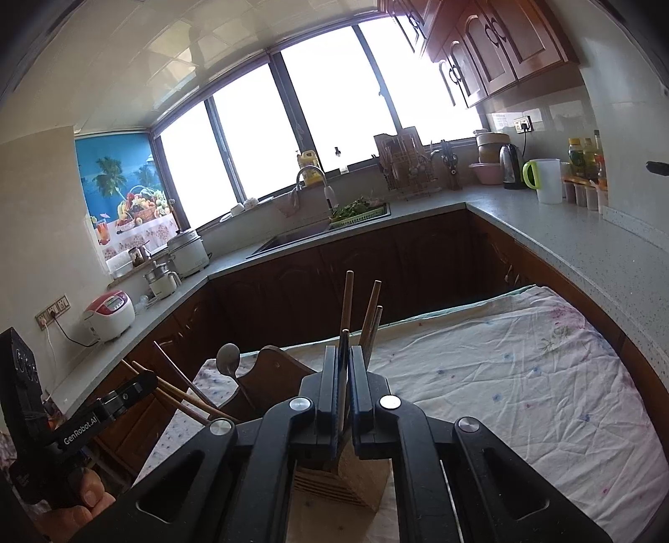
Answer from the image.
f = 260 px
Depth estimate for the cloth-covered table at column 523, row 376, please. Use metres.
0.270 m
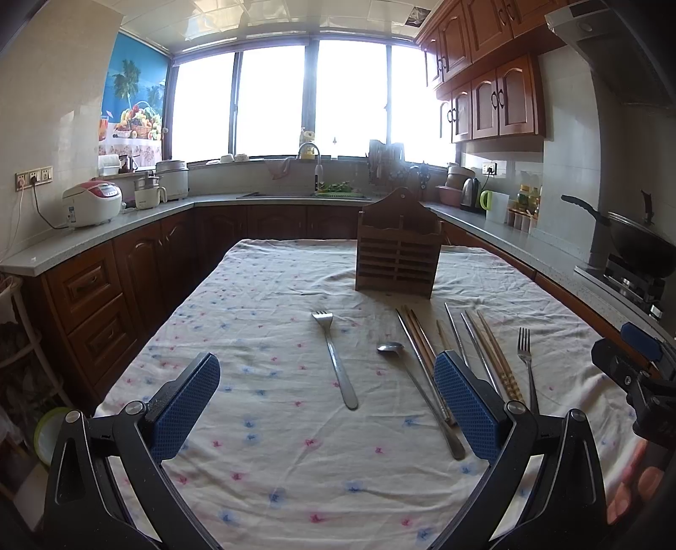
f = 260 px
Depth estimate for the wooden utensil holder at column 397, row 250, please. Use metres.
0.433 m
